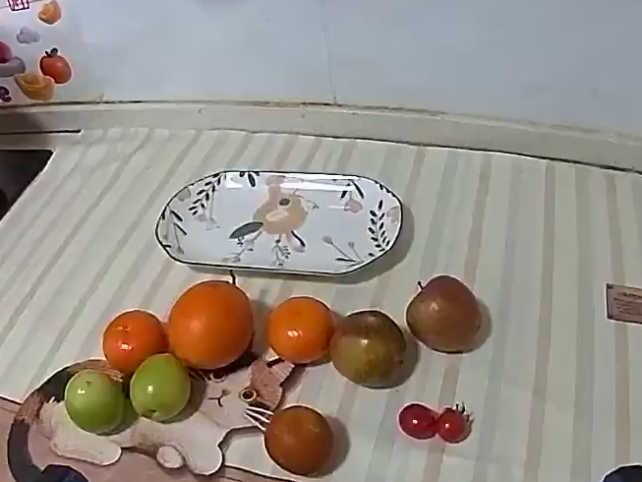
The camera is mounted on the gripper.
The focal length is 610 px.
**Question:** What's the as-the-crow-flies distance from the patterned oval plate at (241,220) to the small card at (623,305) (inches)? Answer in JSON.
**Answer:** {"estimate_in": 17.2}

**Question:** How long is the patterned oval plate at (241,220) in actual size (inches)? Answer in JSON.
**Answer:** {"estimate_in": 11.0}

**Question:** closest to cam between the small card at (623,305) and the patterned oval plate at (241,220)? Answer in JSON.
**Answer:** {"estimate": "small card"}

